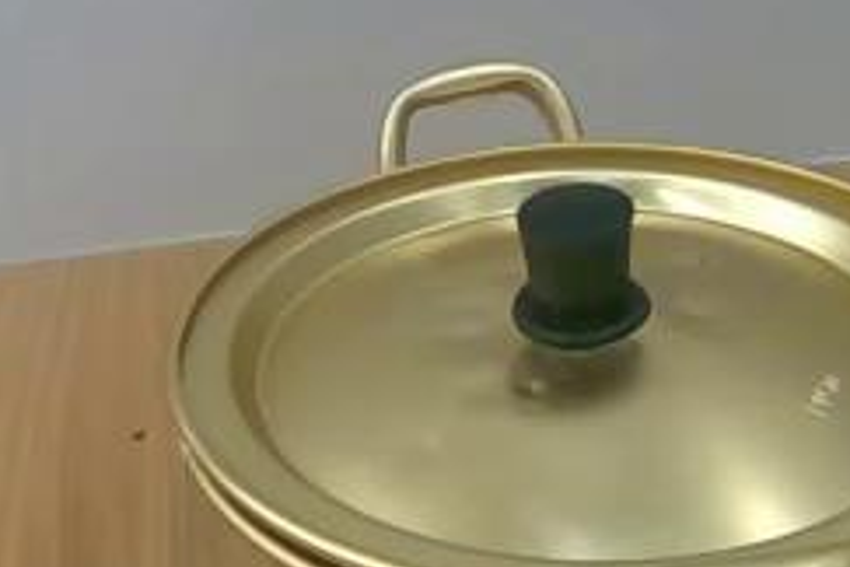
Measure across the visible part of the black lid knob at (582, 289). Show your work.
Real size: about 3.3 cm
Edges: (582, 183), (582, 348)
Apparent size = 348 - 183 = 165 px
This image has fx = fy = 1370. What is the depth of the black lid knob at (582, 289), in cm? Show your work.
Distance = focal length * real size / apparent size = 1370 * 3.3 / 165 = 27.4 cm
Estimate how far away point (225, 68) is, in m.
0.462
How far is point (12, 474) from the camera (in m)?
0.387
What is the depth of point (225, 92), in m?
0.467
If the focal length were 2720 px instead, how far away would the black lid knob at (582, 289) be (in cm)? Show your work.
Distance = focal length * real size / apparent size = 2720 * 3.3 / 165 = 54.4 cm
